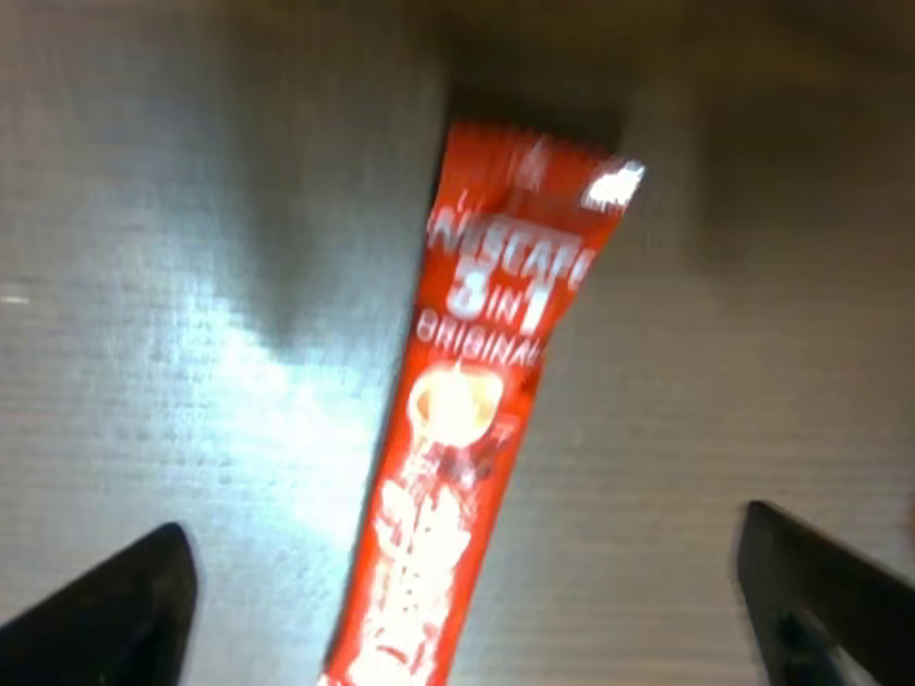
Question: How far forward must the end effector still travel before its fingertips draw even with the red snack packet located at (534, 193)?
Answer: 3.5 cm in the pointing direction.

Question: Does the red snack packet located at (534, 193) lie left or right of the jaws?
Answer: Pretty sure it's right.

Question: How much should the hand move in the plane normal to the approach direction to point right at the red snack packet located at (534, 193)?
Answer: Move the gripper 1.4 cm to the right and 5.0 cm up.

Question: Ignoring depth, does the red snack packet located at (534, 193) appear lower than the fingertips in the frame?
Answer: No.

